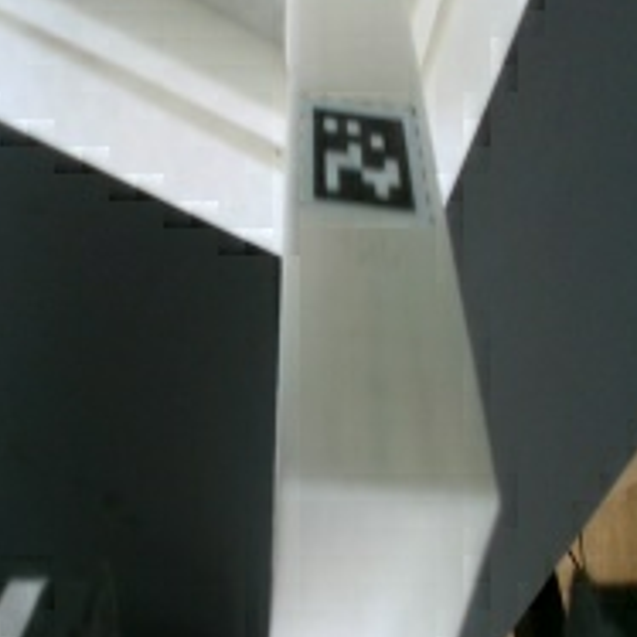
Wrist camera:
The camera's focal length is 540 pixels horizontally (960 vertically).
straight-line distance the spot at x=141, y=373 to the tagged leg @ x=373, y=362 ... 196 millimetres
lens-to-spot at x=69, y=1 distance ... 160 millimetres
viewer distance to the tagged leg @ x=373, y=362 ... 85 millimetres
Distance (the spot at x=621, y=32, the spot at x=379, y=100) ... 126 millimetres
